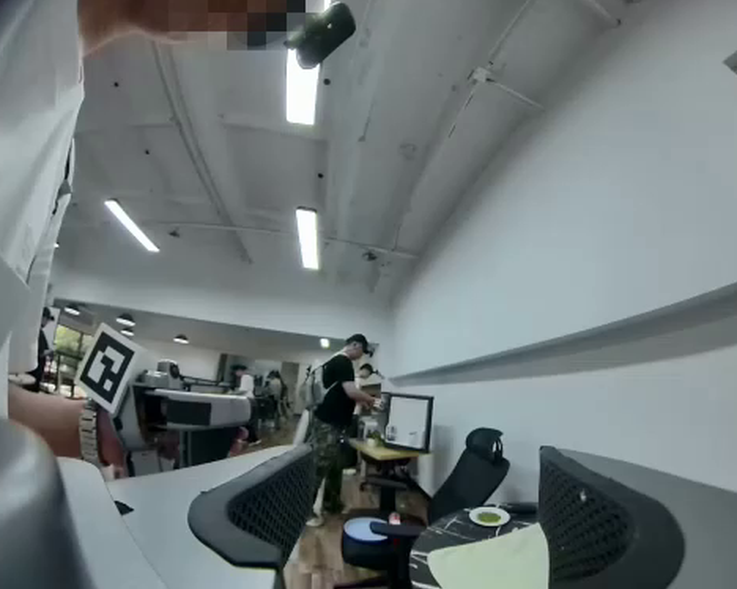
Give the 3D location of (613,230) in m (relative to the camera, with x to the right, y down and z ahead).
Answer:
(0.933, -0.301, 0.638)

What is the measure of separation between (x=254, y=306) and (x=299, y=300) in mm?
785

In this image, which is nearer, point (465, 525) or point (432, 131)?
point (465, 525)

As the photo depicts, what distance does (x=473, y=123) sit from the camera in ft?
5.113

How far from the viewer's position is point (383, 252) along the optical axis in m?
3.445

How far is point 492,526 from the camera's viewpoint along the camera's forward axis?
0.517m

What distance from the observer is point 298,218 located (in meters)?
2.631

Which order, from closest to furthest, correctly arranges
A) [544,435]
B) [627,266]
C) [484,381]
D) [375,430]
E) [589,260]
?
[627,266] < [589,260] < [544,435] < [484,381] < [375,430]

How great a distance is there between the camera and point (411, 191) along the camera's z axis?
8.213 feet

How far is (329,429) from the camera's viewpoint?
191.1cm

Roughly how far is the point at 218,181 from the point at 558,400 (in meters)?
4.038

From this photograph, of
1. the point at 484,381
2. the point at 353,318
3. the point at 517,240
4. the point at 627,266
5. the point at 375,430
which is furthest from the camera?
the point at 353,318

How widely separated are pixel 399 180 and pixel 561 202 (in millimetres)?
1792

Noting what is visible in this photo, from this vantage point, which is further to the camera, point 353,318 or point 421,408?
point 353,318

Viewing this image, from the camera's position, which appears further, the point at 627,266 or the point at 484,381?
the point at 484,381

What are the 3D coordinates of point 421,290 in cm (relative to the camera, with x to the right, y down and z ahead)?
(66.8, -5.9, 298.8)

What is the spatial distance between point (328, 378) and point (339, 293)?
2577 mm

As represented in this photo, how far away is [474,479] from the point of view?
0.907 meters

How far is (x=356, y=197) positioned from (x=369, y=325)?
236.6 cm

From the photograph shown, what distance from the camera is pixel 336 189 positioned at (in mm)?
2687

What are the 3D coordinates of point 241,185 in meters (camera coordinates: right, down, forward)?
(-1.636, -1.416, 2.908)

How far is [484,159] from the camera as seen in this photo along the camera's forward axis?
1.811m

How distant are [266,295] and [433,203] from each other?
10.249 feet
